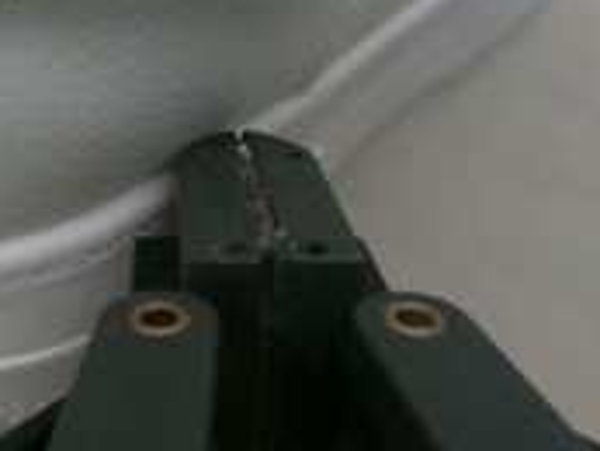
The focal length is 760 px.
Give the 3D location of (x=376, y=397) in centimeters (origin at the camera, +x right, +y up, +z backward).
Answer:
(0.6, -1.5, -6.9)

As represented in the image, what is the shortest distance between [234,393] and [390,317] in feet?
0.059

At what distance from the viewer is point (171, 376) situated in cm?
6.3

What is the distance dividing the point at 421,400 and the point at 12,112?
0.076 m

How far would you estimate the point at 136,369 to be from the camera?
63mm

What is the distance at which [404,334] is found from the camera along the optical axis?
73mm

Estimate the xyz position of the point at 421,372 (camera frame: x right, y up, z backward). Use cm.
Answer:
(1.0, -1.2, -6.8)

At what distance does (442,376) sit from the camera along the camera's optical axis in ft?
0.222

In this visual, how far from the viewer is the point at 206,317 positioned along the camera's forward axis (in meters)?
0.071

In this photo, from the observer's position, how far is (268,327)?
8.0cm

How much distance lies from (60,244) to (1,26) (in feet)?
0.131

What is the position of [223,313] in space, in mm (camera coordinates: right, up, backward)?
(-8, -9, -78)

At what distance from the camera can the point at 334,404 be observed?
0.081 metres

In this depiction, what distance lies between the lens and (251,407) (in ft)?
0.263

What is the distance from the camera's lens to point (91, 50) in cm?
11.1
